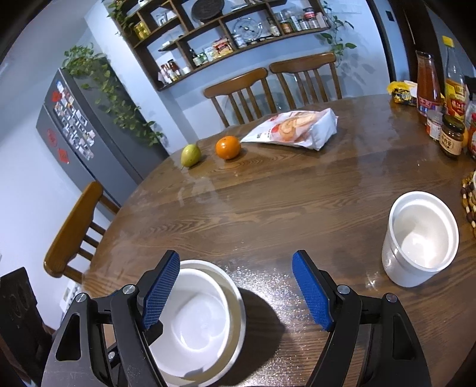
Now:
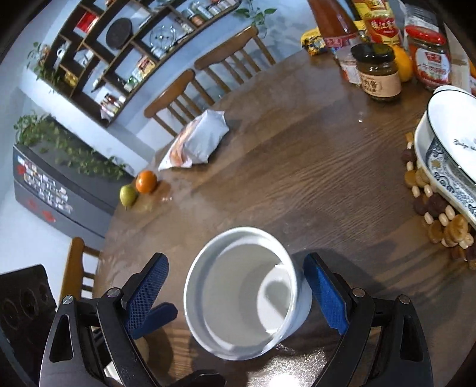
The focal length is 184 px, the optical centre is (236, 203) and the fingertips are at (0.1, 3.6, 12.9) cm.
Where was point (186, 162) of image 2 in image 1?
[302, 142]
